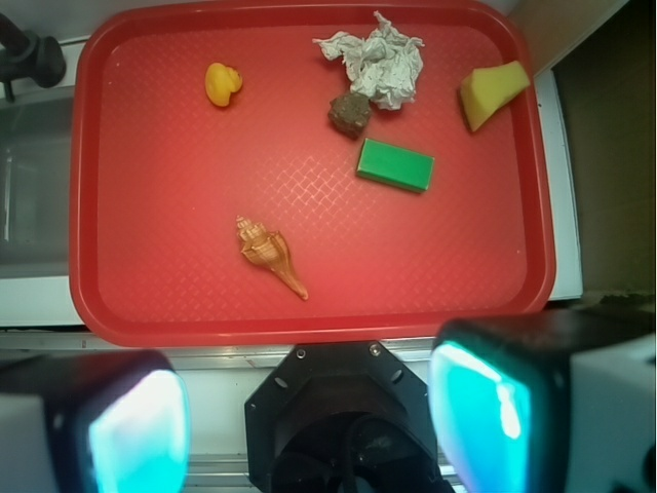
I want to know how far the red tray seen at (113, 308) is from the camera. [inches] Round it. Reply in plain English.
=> The distance between the lens and the red tray seen at (113, 308) is 11 in.
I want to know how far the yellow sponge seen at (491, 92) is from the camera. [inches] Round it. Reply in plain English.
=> The distance between the lens and the yellow sponge seen at (491, 92) is 11 in.
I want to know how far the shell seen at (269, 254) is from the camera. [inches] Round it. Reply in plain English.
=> The distance between the lens and the shell seen at (269, 254) is 11 in.
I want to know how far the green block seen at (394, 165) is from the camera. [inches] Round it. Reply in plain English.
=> The distance between the lens and the green block seen at (394, 165) is 11 in.
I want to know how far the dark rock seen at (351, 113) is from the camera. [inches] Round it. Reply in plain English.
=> The distance between the lens and the dark rock seen at (351, 113) is 11 in.
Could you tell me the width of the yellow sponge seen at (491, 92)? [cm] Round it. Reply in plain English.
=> To grasp the yellow sponge seen at (491, 92), the gripper must open about 4 cm.
